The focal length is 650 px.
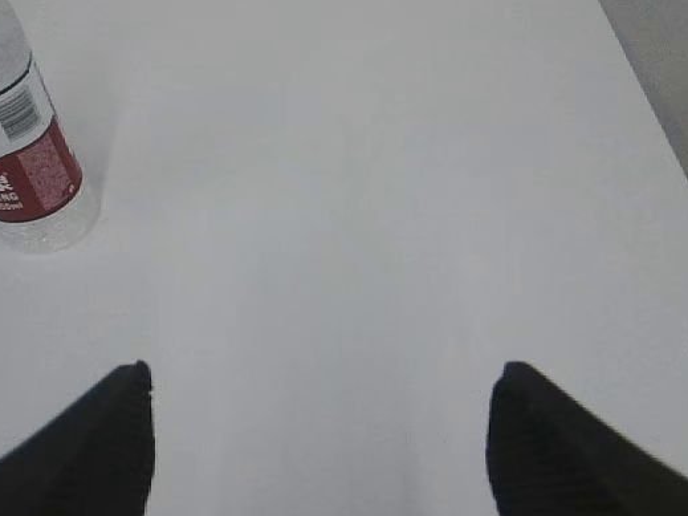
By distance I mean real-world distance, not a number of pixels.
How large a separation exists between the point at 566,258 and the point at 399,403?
0.149 metres

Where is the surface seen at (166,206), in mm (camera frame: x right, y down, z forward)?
(-119, -35, 431)

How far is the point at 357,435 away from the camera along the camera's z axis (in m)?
0.336

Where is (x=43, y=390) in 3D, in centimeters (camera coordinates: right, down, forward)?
(-16.1, 7.1, 34.7)

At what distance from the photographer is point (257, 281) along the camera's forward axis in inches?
15.53

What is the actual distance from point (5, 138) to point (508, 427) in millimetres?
314

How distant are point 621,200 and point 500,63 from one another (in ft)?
0.525

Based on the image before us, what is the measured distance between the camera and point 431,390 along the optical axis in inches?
13.89

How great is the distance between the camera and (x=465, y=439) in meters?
0.337

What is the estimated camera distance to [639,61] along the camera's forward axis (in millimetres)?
690

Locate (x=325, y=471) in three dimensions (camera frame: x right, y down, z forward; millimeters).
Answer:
(-9, 106, 324)

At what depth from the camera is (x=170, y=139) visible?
0.470 meters

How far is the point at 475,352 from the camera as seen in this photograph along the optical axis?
36.8 centimetres

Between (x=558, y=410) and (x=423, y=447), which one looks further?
(x=423, y=447)

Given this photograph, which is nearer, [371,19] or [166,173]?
[166,173]

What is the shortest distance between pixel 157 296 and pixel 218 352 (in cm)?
5.6

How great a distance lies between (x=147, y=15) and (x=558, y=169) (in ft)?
1.201

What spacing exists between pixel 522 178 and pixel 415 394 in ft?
0.604

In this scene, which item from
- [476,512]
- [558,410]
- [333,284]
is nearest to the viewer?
[558,410]

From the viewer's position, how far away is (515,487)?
105mm

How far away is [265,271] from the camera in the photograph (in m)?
0.400

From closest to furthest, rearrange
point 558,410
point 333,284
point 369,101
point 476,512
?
point 558,410 < point 476,512 < point 333,284 < point 369,101

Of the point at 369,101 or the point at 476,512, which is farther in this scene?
the point at 369,101
